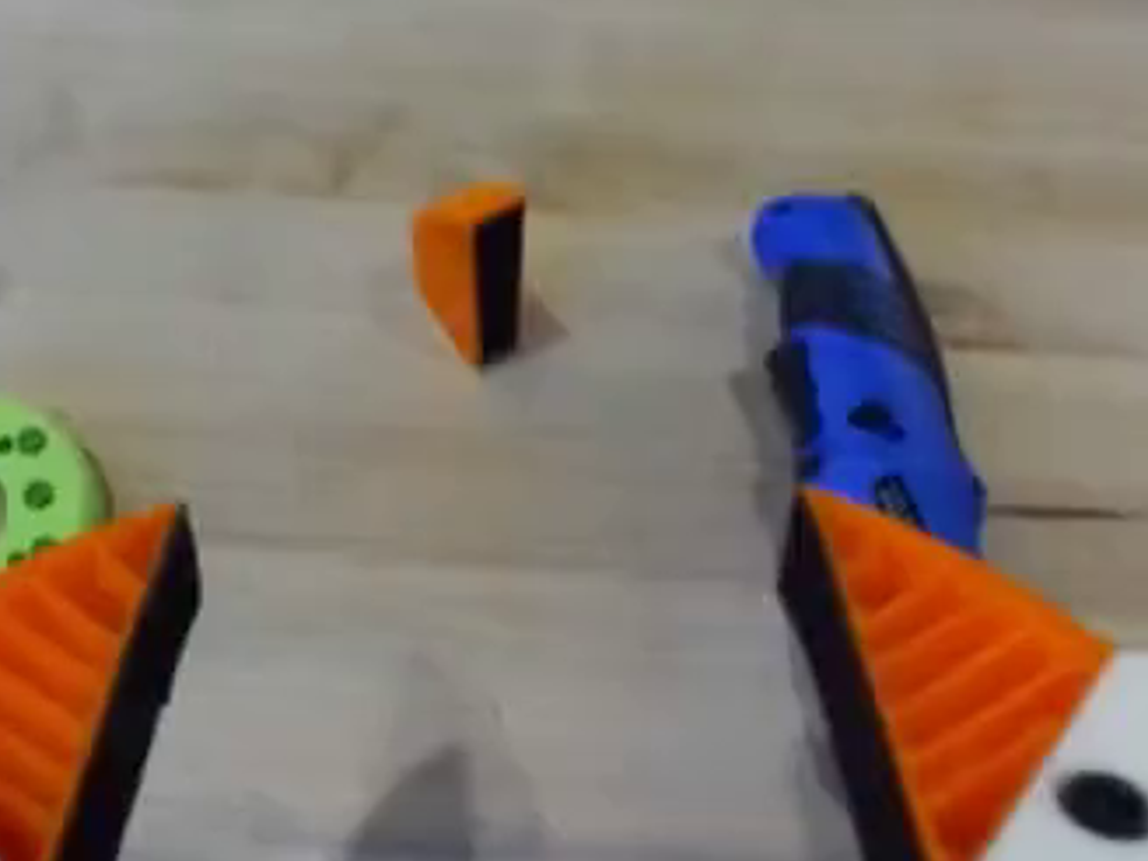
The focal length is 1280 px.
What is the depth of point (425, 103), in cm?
48.5
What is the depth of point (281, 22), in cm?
50.2
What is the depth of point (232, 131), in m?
0.481
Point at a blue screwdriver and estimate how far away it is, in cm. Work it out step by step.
Position in the image: (866, 393)
Opposite edges: (780, 405), (936, 354)
Size in the image = sqrt((936 - 780)^2 + (405 - 354)^2) = 164 px
Actual size: about 5.0 cm
Distance = focal length * actual size / size in the image = 1280 * 5.0 / 164 = 39.0 cm
